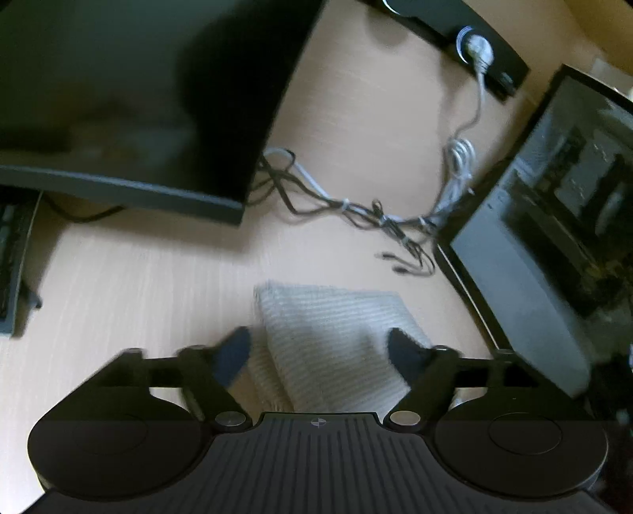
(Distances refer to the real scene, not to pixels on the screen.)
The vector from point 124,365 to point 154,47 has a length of seventeen centimetres.
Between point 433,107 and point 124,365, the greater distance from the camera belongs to point 433,107.
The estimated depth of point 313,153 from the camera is thirty-nine centimetres.
